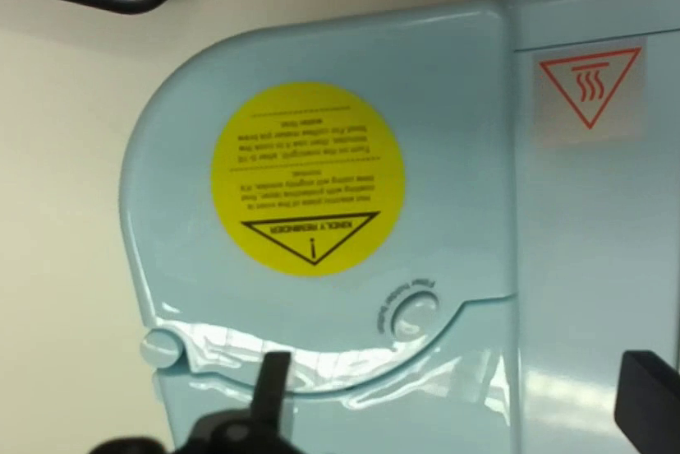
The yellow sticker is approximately 64 mm in width.
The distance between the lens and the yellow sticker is 198 mm.
